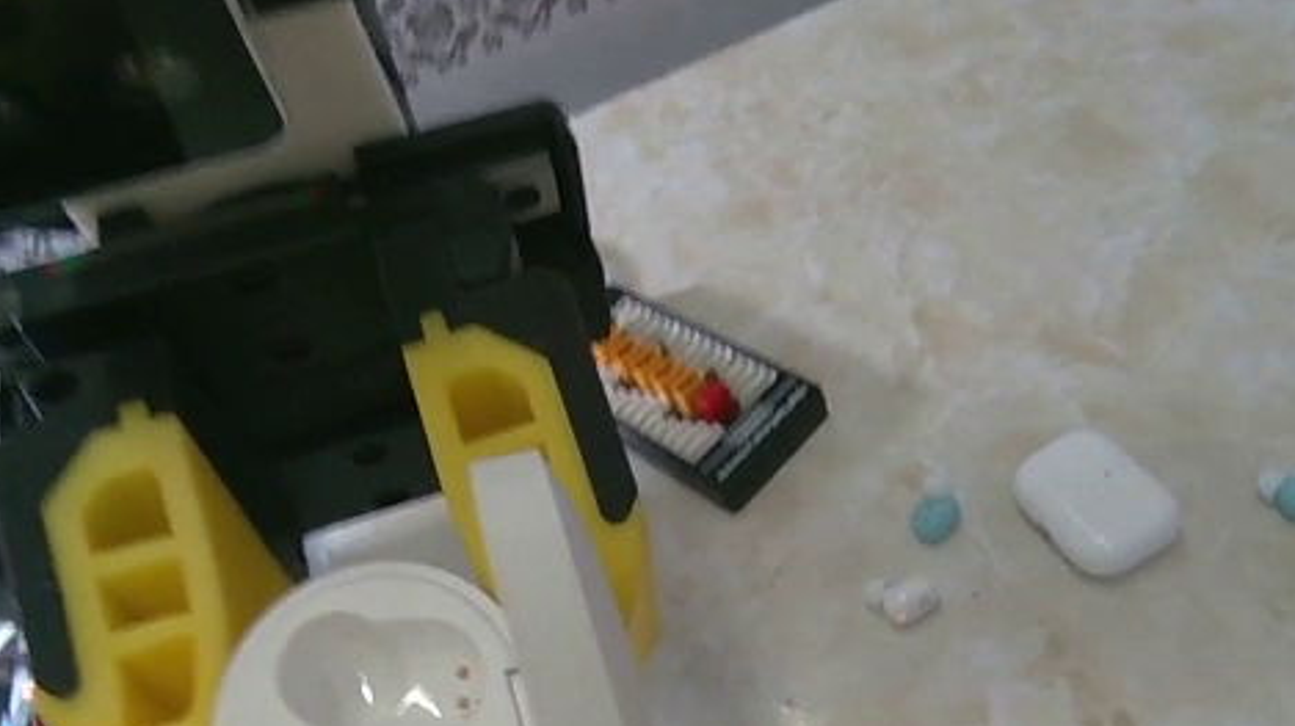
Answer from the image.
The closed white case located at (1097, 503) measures 0.057 meters across.
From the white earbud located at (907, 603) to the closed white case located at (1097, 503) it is 0.080 meters.
